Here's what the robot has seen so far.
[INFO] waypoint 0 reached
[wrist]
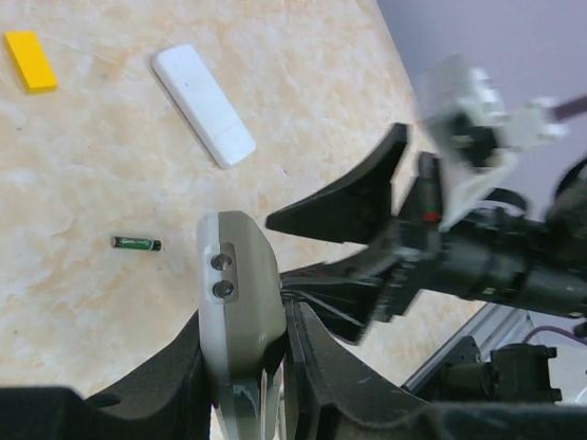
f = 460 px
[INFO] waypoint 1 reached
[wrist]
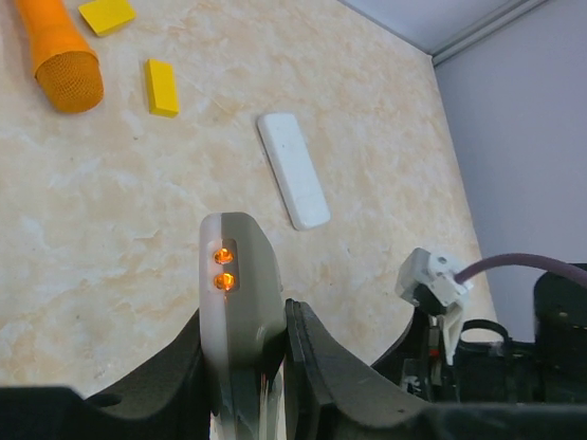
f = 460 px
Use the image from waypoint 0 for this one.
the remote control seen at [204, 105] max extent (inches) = 5.2
